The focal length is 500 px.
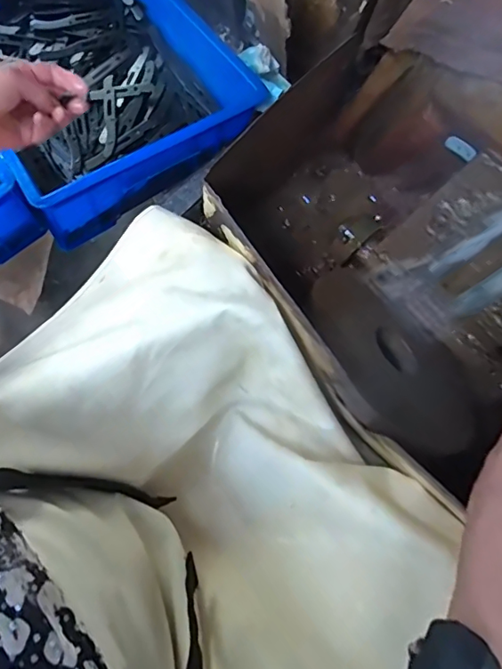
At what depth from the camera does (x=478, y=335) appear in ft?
1.867

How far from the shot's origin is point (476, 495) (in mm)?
379

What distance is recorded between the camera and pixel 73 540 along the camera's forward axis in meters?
0.359

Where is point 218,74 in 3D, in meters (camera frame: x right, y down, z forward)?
(-0.040, -0.329, 0.573)

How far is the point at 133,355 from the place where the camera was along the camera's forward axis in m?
0.391

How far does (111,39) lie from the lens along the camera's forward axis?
0.611 m

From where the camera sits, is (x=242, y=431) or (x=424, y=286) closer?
(x=242, y=431)

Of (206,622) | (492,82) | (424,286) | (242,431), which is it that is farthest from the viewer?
(424,286)

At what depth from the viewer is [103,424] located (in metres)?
0.400

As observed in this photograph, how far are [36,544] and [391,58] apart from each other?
472 mm

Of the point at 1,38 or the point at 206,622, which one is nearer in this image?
the point at 206,622

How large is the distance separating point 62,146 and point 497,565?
584 mm

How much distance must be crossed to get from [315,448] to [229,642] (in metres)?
0.162

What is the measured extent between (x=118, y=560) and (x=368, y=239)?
1.284 feet

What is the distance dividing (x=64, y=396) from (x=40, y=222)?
28.5cm

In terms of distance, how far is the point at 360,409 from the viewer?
468 millimetres

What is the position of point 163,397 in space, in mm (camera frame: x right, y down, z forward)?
(-76, 46, 429)

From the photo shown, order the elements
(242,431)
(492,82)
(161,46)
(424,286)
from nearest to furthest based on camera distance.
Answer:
(492,82) → (242,431) → (424,286) → (161,46)

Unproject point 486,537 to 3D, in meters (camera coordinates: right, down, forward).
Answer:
(0.136, 0.113, 0.363)

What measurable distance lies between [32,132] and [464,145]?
1.400ft

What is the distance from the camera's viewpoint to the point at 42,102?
15.80 inches

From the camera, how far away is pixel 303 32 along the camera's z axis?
51.0 cm
